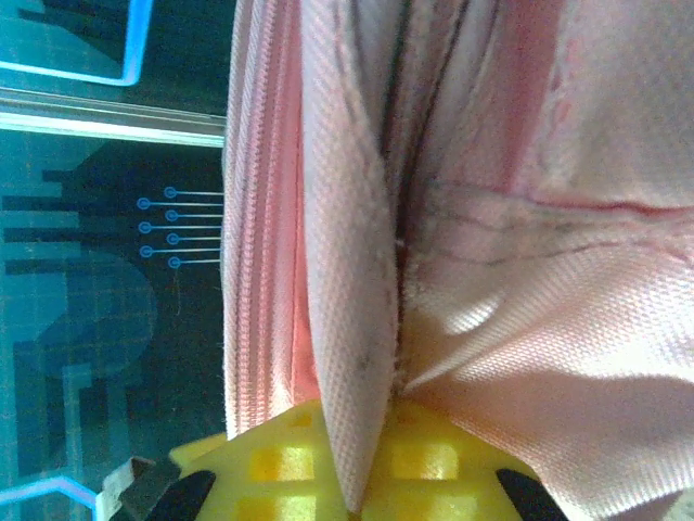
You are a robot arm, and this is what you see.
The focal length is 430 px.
**Estimate the camera's range to the spot at [277, 250]. (in centimetres) Return JSON.**
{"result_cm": 9.7}

**When you look at this photo, can you tell me which of the two, the spot at [132, 414] or the spot at [395, 136], is positioned farther away from the camera that took it? Return JSON.**
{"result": "spot at [132, 414]"}

**Which is closest to the camera between the spot at [166, 58] and the spot at [100, 332]? Return JSON.**
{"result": "spot at [166, 58]"}

**At what distance from the camera does the spot at [177, 253] appear? (in centimetres) Return JSON.**
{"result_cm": 66.5}

